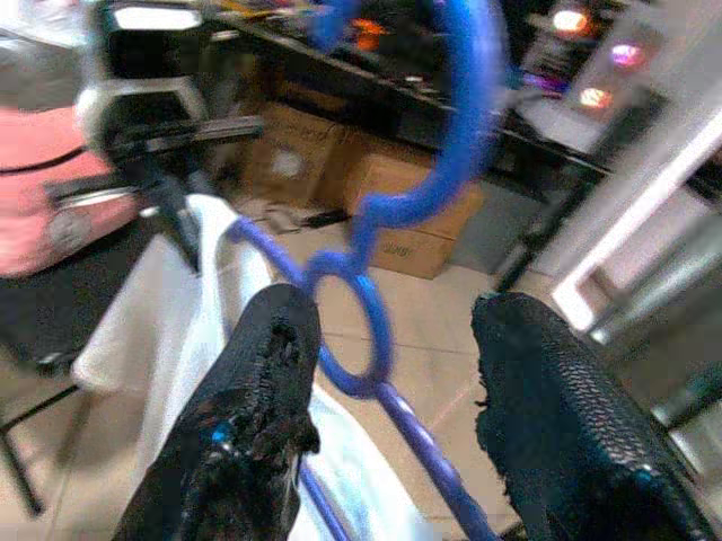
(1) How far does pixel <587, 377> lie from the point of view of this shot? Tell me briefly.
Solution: Pixel <587, 377> appears at a camera distance of 6.6 cm.
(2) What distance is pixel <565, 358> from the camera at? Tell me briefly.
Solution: From the viewpoint of this photo, pixel <565, 358> is 7.0 cm away.
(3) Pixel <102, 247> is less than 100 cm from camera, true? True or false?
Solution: true
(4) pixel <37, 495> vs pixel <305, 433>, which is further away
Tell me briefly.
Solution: Comparing pixel <37, 495> with pixel <305, 433>, the object at greater depth is pixel <37, 495>.
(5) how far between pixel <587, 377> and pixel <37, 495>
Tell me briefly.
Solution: The distance separating pixel <587, 377> and pixel <37, 495> is roughly 110.6 cm.
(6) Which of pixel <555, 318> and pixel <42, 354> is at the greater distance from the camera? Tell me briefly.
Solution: From the camera's viewpoint, the farther of pixel <555, 318> and pixel <42, 354> is pixel <42, 354>.
